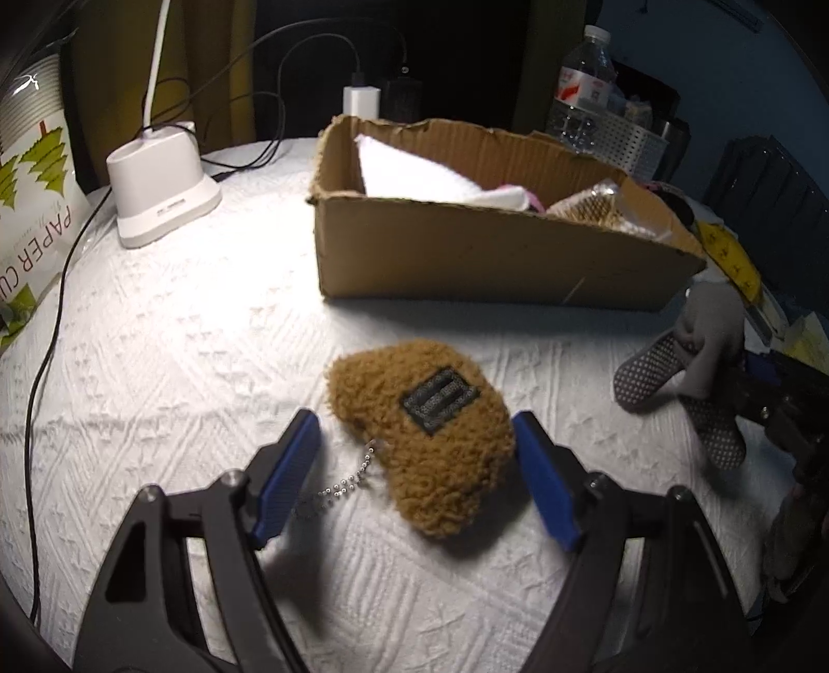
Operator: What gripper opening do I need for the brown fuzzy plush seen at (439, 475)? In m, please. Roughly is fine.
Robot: 0.05 m or so.
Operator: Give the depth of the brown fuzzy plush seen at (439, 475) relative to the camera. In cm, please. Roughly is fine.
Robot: 9 cm.
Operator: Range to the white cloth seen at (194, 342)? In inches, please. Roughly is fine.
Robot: Looks like 5 in.
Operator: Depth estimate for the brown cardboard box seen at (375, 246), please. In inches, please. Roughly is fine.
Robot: 5 in.
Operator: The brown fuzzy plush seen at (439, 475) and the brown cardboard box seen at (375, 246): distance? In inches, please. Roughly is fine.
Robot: Around 4 in, point to point.
